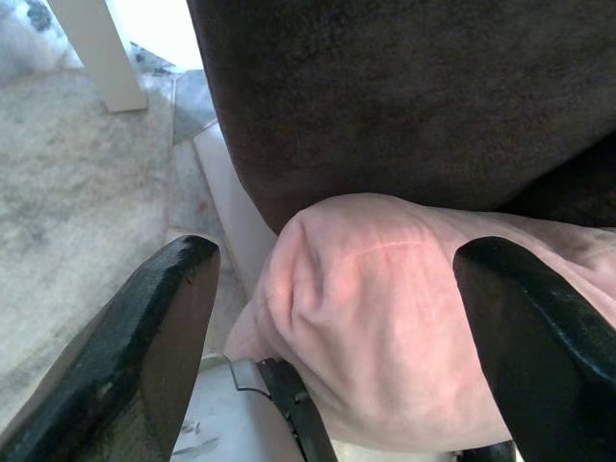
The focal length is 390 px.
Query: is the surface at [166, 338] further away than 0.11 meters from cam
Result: nope
